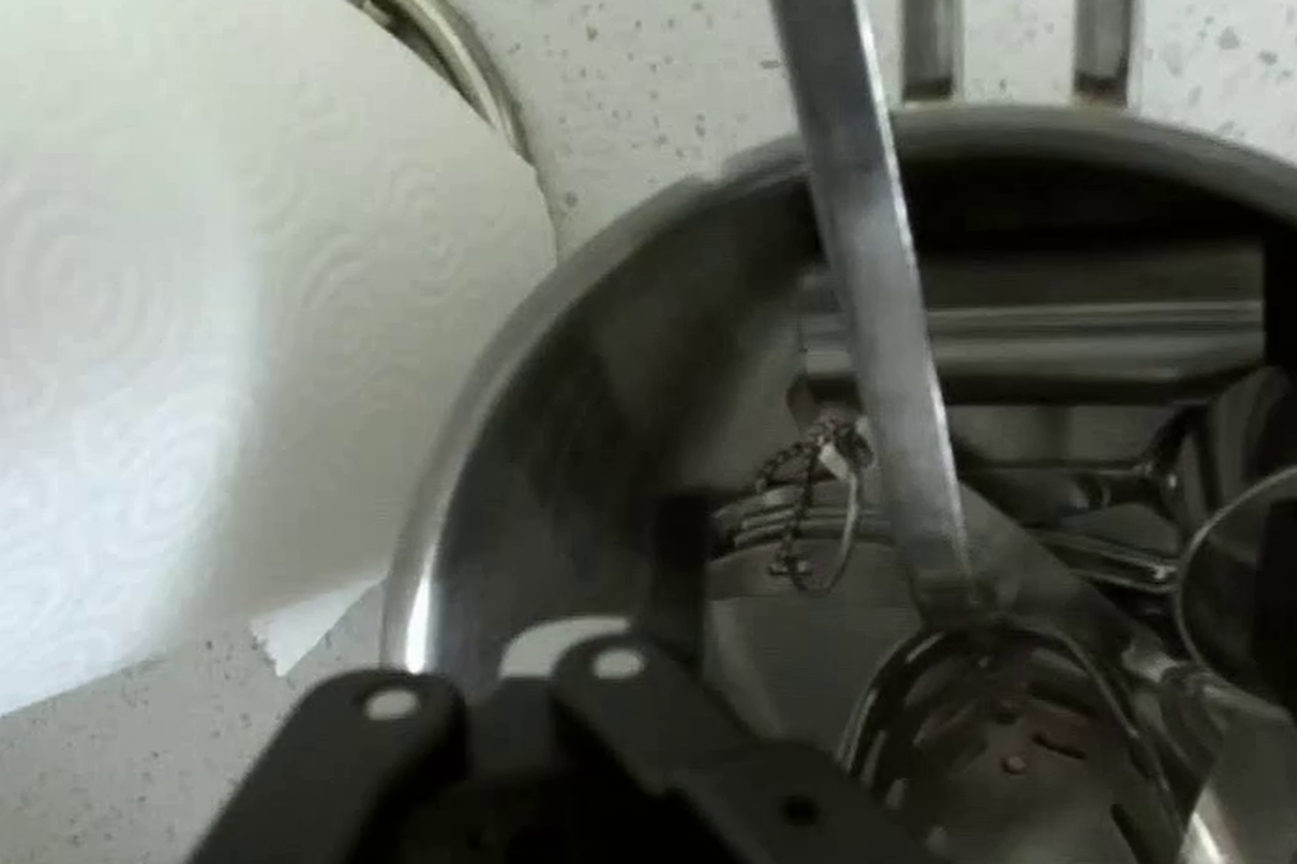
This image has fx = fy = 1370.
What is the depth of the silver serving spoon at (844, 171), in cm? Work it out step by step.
Physical size ≈ 1.0 cm
Edge pixels: (808, 180), (895, 160)
Apparent size = √((895 - 808)² + (180 - 160)²) = 89 px
Depth = focal length · physical size / apparent size = 1370 · 1.0 / 89 = 15.4 cm
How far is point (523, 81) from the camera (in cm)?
29.0
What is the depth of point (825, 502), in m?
0.263
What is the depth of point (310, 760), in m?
0.104
